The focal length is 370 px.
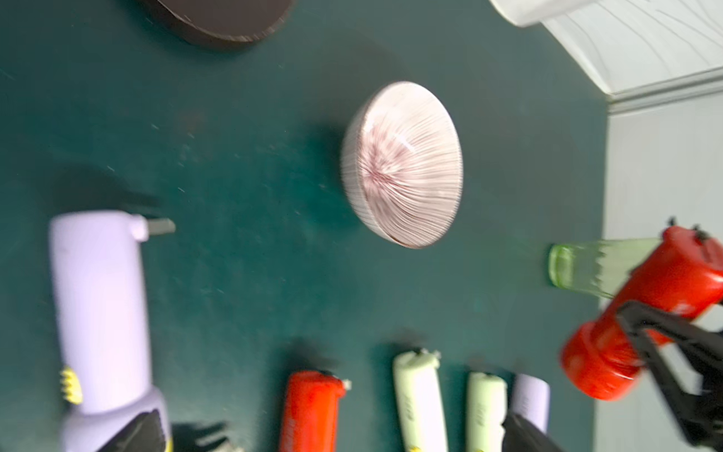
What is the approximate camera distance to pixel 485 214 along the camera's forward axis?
43.9 centimetres

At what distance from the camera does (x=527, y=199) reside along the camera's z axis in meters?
0.508

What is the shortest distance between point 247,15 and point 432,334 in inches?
11.91

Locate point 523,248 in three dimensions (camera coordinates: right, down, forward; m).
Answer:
(0.206, 0.027, 0.500)

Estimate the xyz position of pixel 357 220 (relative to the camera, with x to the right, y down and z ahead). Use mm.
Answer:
(-5, -4, 313)

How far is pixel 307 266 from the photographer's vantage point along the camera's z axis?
279 millimetres

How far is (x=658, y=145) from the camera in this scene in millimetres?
698

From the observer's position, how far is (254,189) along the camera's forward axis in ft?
0.824

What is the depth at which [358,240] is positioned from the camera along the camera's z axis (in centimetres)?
31.4

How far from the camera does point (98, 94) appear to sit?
7.50 inches

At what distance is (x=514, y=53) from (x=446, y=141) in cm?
26.4

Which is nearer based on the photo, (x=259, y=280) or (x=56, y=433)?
(x=56, y=433)

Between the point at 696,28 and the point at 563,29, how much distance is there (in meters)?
0.170

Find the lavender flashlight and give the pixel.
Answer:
[102, 308]

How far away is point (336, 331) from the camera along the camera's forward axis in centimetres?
29.7

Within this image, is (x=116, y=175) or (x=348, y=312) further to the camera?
(x=348, y=312)

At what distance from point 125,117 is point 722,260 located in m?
0.325

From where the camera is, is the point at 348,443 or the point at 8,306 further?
the point at 348,443
